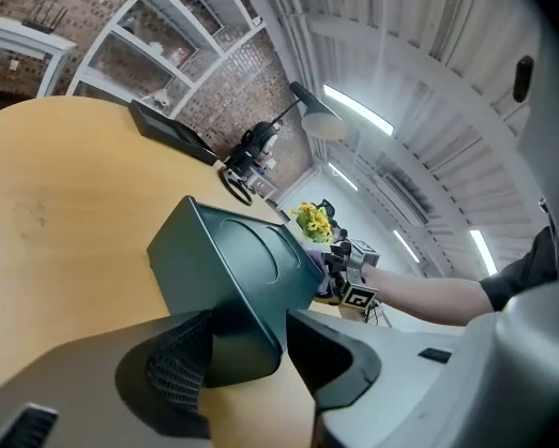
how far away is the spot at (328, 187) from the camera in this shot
542.5 centimeters
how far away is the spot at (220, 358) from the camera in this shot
8.9 centimeters
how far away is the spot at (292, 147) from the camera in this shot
428.7 centimeters
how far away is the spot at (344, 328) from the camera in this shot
6.8 centimeters
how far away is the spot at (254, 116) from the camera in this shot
265.2 centimeters
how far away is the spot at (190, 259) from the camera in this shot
10.4 centimeters
